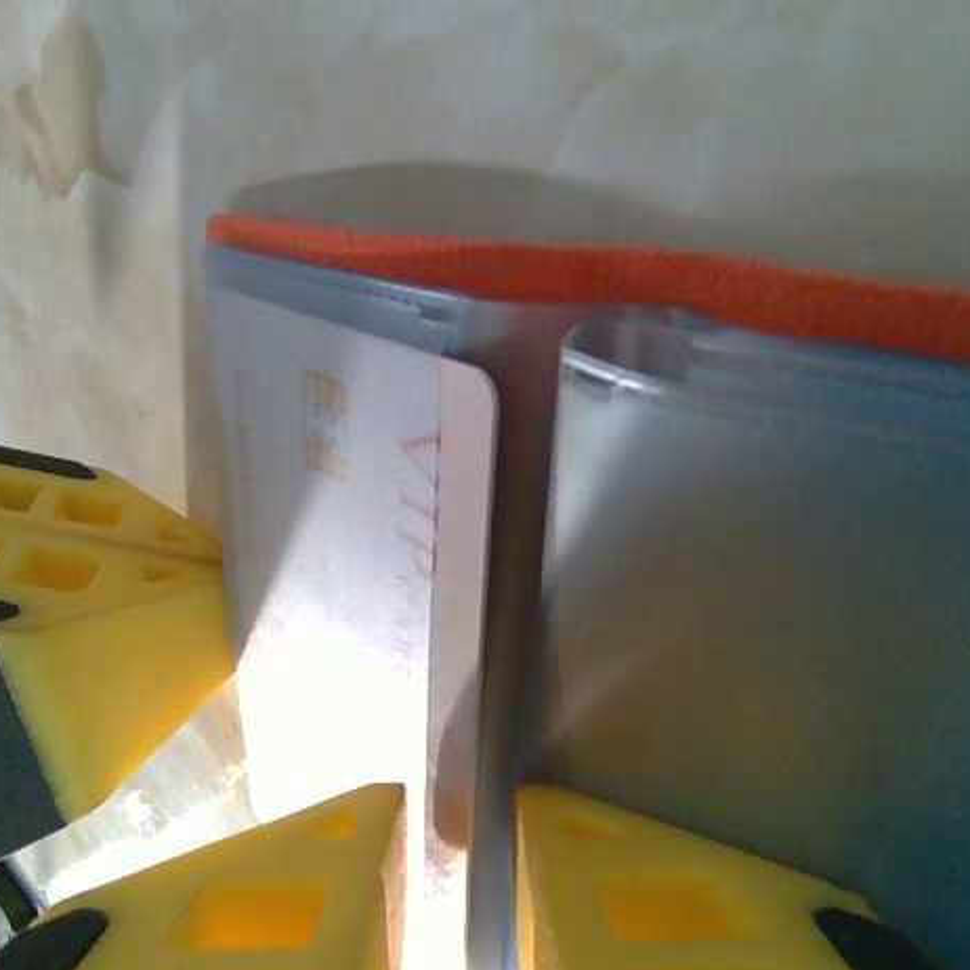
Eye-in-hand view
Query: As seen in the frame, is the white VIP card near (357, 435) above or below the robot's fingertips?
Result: Above.
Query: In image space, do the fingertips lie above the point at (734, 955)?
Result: Yes.
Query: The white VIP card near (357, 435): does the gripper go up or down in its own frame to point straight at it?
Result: Up.
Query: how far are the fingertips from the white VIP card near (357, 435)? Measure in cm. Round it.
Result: Roughly 5 cm.
